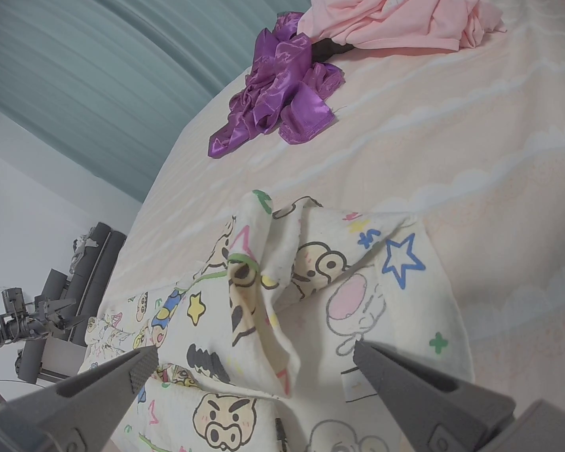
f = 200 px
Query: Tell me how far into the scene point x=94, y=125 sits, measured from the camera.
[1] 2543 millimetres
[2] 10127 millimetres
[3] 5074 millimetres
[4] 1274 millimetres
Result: [4] 1274 millimetres
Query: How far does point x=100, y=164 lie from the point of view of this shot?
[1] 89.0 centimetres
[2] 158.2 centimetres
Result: [2] 158.2 centimetres
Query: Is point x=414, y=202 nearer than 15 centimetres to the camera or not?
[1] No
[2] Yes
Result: [2] Yes
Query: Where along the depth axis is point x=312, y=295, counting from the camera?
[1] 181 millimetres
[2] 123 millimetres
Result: [2] 123 millimetres
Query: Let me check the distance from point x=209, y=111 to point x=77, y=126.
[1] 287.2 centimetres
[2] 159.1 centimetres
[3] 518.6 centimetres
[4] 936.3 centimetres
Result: [2] 159.1 centimetres
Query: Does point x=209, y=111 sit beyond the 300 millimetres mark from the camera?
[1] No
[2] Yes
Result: [2] Yes
